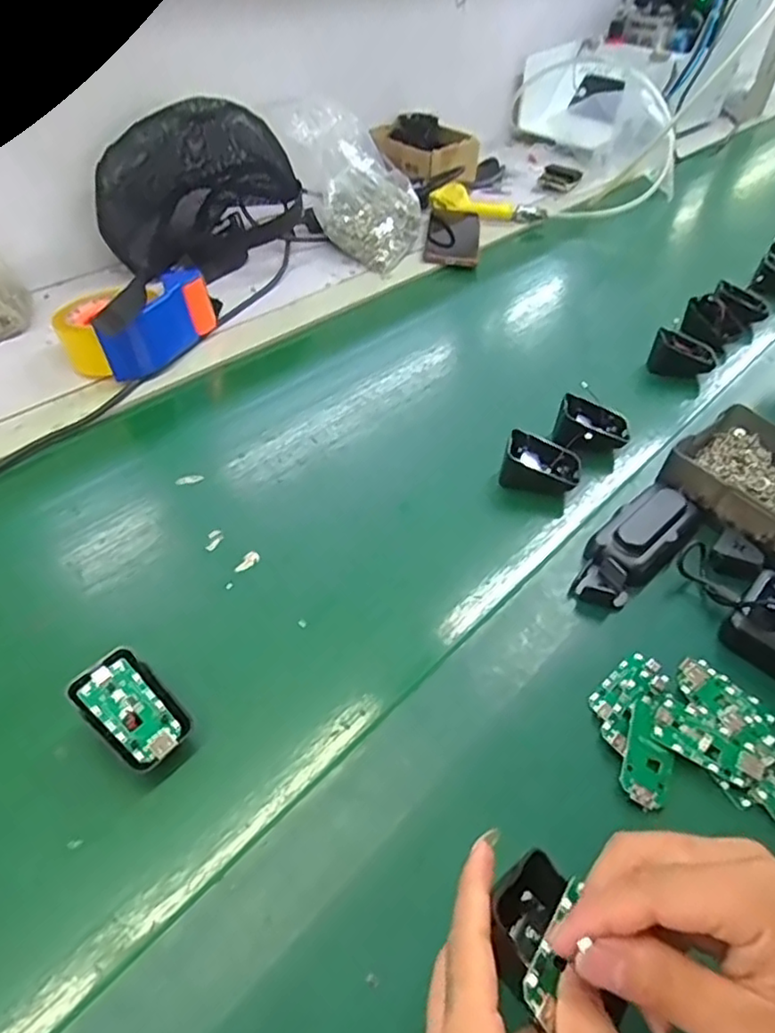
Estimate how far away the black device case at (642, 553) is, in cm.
49.2
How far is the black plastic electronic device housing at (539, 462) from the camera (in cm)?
54.9
